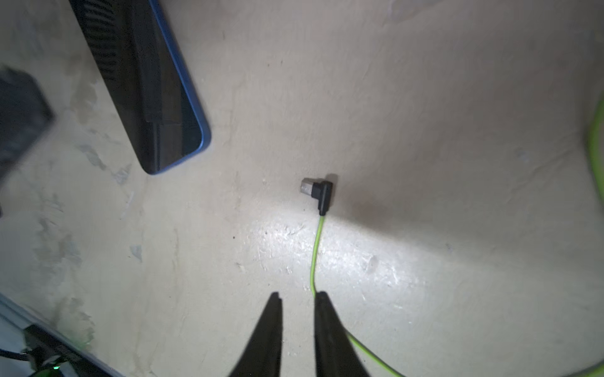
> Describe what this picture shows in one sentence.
A green cable with a black angled plug lies on a pale, scuffed surface near a dark, blue-edged device that looks like a phone, with dark gripper fingers at the bottom of the view.
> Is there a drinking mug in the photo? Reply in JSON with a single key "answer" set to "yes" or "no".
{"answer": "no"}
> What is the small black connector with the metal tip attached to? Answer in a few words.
a thin green cable
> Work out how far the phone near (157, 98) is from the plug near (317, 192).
Measured in 3D, the distance from the phone near (157, 98) to the plug near (317, 192) is 13.8 centimeters.
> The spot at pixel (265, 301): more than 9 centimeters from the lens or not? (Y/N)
Y
